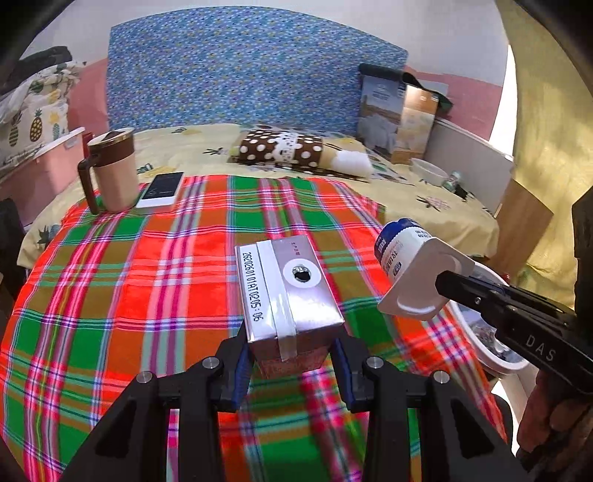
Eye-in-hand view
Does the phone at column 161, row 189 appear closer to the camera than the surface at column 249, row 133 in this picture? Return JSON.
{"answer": true}
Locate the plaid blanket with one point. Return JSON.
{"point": [148, 278]}
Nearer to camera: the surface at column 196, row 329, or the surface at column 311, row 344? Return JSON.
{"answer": "surface at column 311, row 344"}
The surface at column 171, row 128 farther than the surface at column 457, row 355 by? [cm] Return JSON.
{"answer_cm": 82.6}
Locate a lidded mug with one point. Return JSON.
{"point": [111, 171]}
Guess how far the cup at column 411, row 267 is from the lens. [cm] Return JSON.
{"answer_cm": 13.6}
